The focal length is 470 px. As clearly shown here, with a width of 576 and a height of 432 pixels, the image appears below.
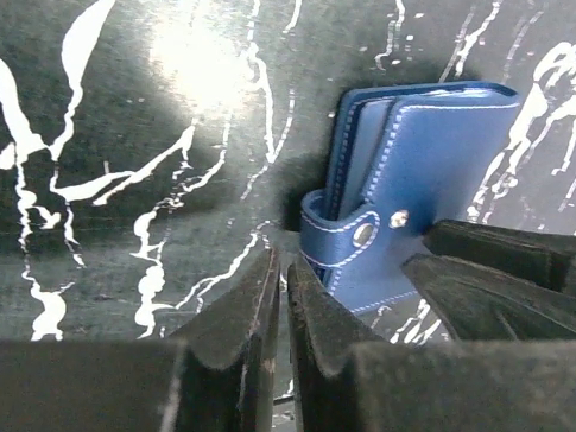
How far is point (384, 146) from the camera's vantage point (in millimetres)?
158

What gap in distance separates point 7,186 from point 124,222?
0.035 m

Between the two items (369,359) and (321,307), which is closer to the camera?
(369,359)

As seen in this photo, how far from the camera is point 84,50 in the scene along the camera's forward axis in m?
0.113

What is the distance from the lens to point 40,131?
11.9cm

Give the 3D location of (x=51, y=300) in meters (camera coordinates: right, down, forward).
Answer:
(-0.077, 0.028, 0.152)

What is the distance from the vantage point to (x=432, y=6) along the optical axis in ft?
0.509

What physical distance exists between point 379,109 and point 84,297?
0.117m

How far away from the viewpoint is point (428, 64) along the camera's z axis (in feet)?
0.555

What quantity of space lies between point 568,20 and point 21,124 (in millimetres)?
209

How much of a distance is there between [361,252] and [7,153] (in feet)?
0.403

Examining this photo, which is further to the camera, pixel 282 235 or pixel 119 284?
pixel 282 235

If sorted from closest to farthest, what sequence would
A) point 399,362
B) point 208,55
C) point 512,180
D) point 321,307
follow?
point 399,362 → point 321,307 → point 208,55 → point 512,180

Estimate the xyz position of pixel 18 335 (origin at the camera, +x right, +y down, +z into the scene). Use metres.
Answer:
(-0.089, 0.039, 0.153)

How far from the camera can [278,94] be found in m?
0.146

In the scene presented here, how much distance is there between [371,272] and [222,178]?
7.9cm

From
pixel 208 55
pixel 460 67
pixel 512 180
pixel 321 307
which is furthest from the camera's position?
pixel 512 180

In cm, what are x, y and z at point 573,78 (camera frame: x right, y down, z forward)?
(13.6, -6.5, 21.7)

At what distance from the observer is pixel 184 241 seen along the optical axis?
16.4cm

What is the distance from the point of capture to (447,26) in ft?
0.534

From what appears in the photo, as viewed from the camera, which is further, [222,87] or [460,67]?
[460,67]

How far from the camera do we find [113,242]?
0.492ft

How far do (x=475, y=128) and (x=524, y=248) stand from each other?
0.168 ft
